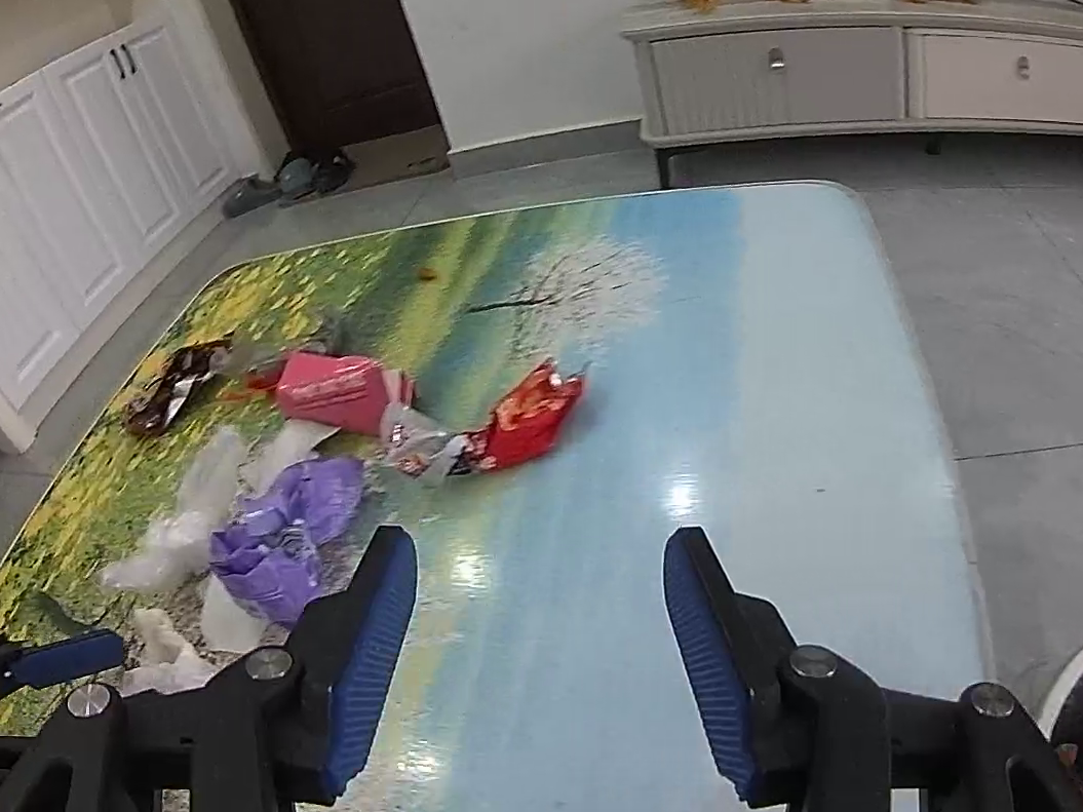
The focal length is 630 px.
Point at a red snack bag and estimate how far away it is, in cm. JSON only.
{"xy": [525, 425], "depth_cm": 27.9}
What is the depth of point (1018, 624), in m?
0.523
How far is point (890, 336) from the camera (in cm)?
28.1
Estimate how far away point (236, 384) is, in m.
0.408
